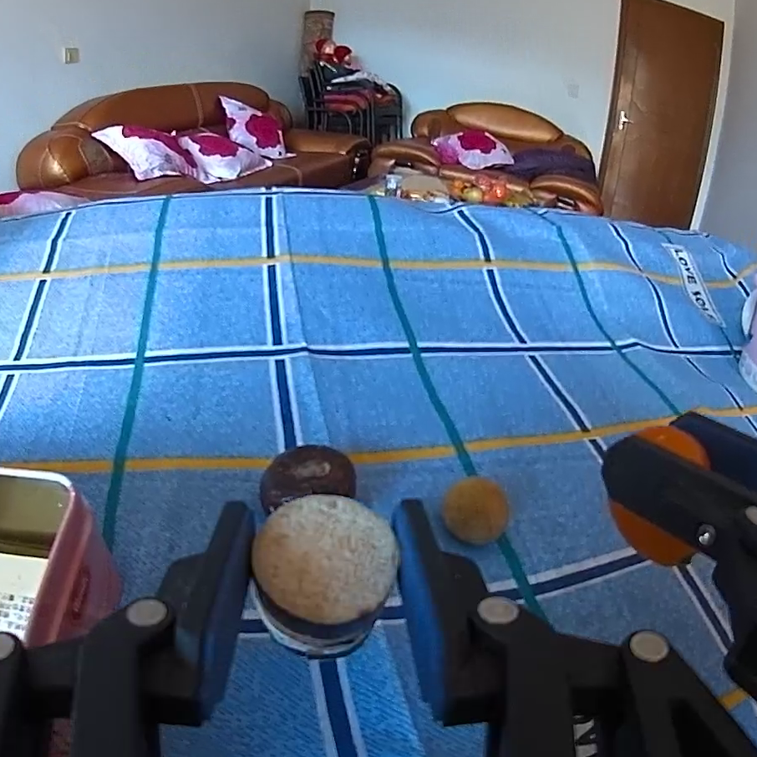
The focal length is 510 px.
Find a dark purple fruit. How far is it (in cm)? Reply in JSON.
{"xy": [308, 476], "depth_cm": 18.8}
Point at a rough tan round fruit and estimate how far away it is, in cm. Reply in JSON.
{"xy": [325, 568], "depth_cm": 10.7}
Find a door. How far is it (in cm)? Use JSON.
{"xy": [663, 107], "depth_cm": 290.4}
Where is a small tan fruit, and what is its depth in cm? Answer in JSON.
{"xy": [475, 510], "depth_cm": 18.4}
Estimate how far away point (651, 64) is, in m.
2.766
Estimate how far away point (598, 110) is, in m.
3.152
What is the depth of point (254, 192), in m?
0.369
